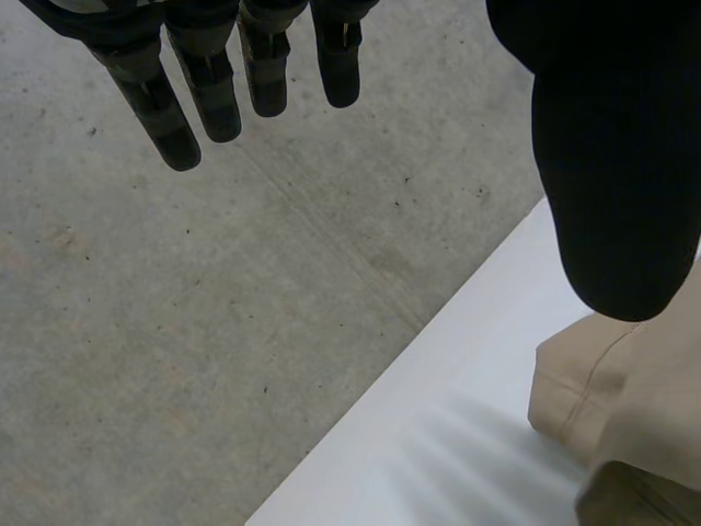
How far does the spot at (75, 354) lie from the point of view of this shot in mm? Format: JSON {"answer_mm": 516}
Camera distance of the spot at (90, 401) in mm? Format: JSON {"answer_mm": 516}
What's the camera depth reading for the spot at (376, 366) in mm? Format: JSON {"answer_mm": 596}
What's the camera's distance to the spot at (81, 424) in mm? Format: JSON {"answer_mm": 512}
Is the spot at (338, 443) less than 870 mm out from the lens? Format: JSON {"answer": true}
For the spot at (554, 321) and the spot at (424, 45), whose distance to the camera is larger? Format: JSON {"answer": "spot at (424, 45)"}
